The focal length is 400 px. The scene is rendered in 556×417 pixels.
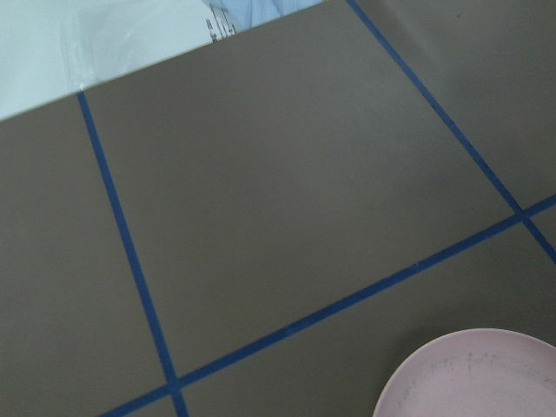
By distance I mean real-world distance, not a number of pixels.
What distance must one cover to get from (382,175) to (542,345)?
0.745ft

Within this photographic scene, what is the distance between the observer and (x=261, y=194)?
461 millimetres

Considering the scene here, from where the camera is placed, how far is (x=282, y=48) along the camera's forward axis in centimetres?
54.7

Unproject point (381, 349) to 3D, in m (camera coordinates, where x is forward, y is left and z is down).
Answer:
(0.394, -0.101, 0.135)

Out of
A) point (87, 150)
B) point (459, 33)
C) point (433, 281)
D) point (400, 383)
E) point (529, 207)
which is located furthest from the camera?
point (459, 33)

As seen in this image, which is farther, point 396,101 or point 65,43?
point 65,43

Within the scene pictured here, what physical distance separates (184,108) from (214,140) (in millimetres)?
64

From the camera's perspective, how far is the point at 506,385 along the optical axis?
1.237ft

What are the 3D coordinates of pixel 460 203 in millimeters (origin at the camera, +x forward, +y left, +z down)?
(450, -203, -8)

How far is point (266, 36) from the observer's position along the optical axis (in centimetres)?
55.6

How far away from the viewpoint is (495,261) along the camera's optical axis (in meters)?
0.424

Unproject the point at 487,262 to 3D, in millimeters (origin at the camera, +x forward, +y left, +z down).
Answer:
(423, -219, 54)

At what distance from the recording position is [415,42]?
545 millimetres

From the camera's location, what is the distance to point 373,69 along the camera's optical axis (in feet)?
1.731

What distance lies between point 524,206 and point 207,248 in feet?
1.155

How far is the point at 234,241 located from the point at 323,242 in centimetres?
9.7

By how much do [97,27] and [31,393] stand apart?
508mm

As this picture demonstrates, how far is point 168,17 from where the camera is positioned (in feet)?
1.993

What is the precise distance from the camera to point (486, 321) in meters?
0.402

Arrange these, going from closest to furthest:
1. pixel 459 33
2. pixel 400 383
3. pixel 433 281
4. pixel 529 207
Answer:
pixel 400 383, pixel 433 281, pixel 529 207, pixel 459 33

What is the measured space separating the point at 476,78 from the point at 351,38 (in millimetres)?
171

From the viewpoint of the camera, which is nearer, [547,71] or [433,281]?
[433,281]
